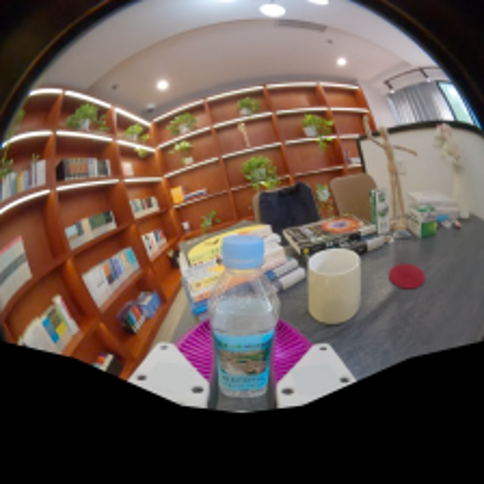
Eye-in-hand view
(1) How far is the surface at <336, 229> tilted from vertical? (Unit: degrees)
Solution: 88
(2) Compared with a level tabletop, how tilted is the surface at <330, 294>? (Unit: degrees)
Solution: 87
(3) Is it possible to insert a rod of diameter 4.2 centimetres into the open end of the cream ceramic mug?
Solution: Yes.
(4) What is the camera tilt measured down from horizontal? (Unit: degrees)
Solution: 17
